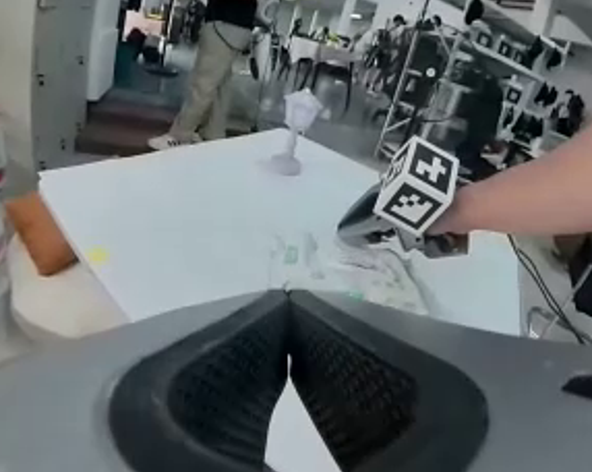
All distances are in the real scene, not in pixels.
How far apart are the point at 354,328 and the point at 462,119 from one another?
130.99 inches

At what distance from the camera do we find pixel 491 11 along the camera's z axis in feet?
6.96

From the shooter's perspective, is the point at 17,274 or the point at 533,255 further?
the point at 533,255

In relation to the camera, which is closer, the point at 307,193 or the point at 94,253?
the point at 94,253

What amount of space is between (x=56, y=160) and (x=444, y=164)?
1.96 m

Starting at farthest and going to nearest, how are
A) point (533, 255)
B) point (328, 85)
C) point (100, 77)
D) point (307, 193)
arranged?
1. point (328, 85)
2. point (533, 255)
3. point (100, 77)
4. point (307, 193)

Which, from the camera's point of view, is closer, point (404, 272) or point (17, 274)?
point (404, 272)

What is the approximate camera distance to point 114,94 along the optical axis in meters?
2.23

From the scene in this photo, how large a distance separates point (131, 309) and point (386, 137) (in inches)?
132.90

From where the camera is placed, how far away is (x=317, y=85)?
13.370 ft

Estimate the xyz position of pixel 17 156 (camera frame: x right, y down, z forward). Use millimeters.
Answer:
(-1345, -290, 1170)

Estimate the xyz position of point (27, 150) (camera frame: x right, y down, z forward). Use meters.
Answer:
(-1.282, -0.323, 1.171)

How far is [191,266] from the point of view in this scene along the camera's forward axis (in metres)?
0.40

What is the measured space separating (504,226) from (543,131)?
4321 millimetres

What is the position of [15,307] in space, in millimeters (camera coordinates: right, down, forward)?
(-832, 277, 787)

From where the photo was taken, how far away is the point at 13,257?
89.7 cm

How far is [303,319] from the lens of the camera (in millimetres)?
109

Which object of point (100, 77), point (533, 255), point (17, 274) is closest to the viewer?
point (17, 274)

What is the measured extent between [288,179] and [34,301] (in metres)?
0.87

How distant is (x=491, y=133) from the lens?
2.73 m

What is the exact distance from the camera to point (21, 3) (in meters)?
0.77

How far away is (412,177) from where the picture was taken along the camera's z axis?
1.058 feet

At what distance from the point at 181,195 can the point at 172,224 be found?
8.2cm
